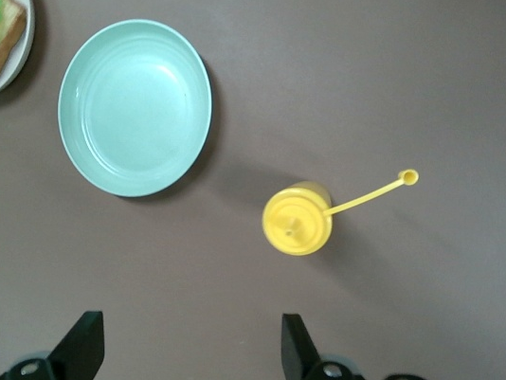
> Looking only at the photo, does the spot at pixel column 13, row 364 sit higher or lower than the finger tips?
The spot at pixel column 13, row 364 is lower in the photo.
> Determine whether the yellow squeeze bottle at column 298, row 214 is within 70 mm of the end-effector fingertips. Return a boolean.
false
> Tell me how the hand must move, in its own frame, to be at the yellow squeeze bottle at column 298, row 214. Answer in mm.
The hand-frame displacement from the fingertips to the yellow squeeze bottle at column 298, row 214 is 64 mm to the right, 35 mm up and 86 mm forward.
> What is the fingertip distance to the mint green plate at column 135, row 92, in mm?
Measured at the fingertips, my distance to the mint green plate at column 135, row 92 is 338 mm.
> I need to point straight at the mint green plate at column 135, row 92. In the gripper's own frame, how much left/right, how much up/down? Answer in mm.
In the gripper frame, pointing the fingers straight at the mint green plate at column 135, row 92 calls for a shift of 86 mm to the left and 147 mm up.
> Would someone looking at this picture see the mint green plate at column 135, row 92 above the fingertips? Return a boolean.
True.
